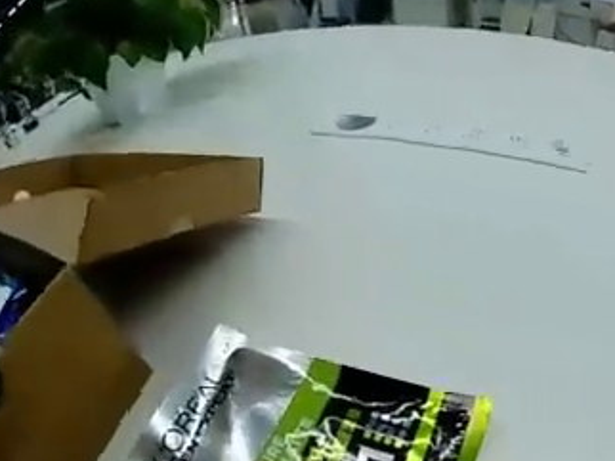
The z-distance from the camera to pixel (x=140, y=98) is 649 millimetres.
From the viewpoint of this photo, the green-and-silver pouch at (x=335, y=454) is 162 millimetres away.
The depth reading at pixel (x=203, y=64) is 902 millimetres.
